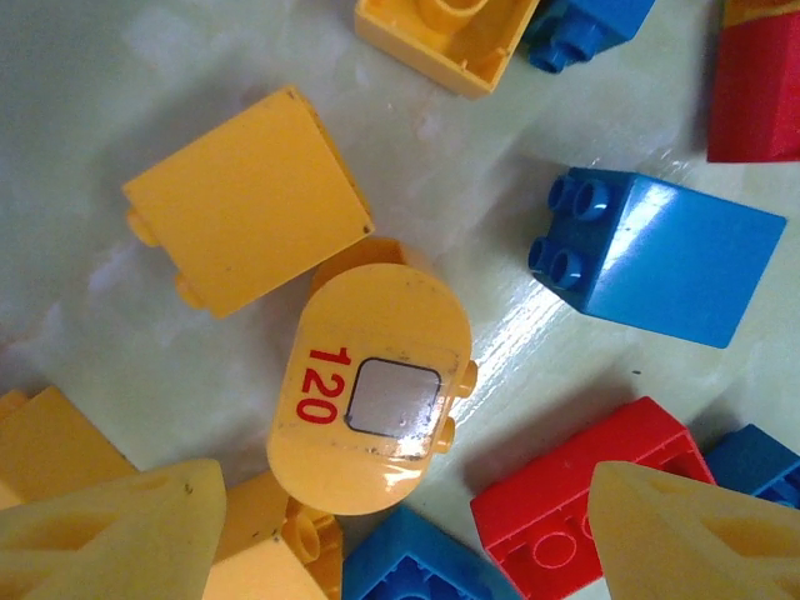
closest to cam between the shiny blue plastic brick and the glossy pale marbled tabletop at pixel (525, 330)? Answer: The shiny blue plastic brick.
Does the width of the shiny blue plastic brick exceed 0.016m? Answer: Yes.
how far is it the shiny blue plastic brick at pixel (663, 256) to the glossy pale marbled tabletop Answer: 0.046m.
